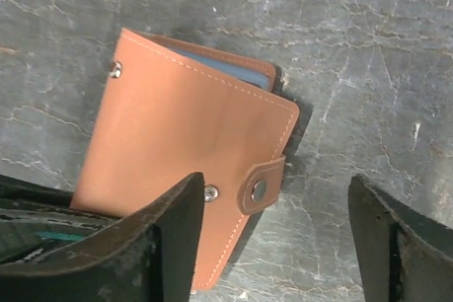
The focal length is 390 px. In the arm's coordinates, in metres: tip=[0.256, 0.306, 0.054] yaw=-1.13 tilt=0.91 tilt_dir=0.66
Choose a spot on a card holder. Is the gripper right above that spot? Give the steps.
Card holder: at (178, 116)
Where the gripper would land: (298, 172)
Offset right in the picture ~ -0.036 m
Offset up in the picture ~ 0.026 m
Picture right, in the arm's axes = (cos(yaw), sin(yaw)) = (cos(-1.13), sin(-1.13)) = (0.427, -0.904)
Picture up, in the arm's axes = (-sin(yaw), cos(yaw)) = (0.904, 0.427)
Move = offset right * picture right + offset up * picture up = -0.036 * (0.427, -0.904) + 0.026 * (0.904, 0.427) = (0.008, 0.044) m
Goal = tip + move = (0.256, 0.306) + (0.008, 0.044) = (0.264, 0.350) m
Length of the move = sqrt(0.008**2 + 0.044**2) = 0.045 m
Lined up (within 0.02 m)? 0.045 >= 0.02, so no
